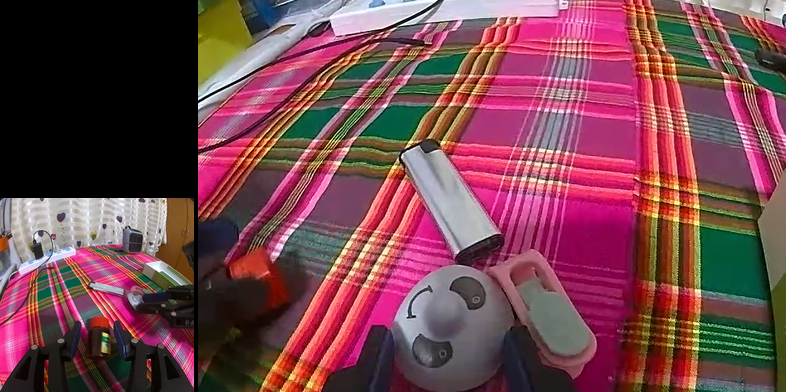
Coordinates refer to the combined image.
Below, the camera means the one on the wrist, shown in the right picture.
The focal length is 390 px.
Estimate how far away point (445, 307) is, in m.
0.12
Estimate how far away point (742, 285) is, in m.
0.12
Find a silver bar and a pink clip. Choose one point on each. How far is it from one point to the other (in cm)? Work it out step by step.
Silver bar: at (451, 204), depth ~ 17.3 cm
Pink clip: at (546, 315), depth ~ 11.9 cm
Gap across the image ~ 4.9 cm
Depth gap = 17.3 - 11.9 = 5.4 cm
Distance = sqrt(gap across the image**2 + depth gap**2) = sqrt(4.9**2 + 5.4**2) = 7.3 cm
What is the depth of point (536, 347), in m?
0.12
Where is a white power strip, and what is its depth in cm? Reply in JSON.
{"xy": [453, 4], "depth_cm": 33.7}
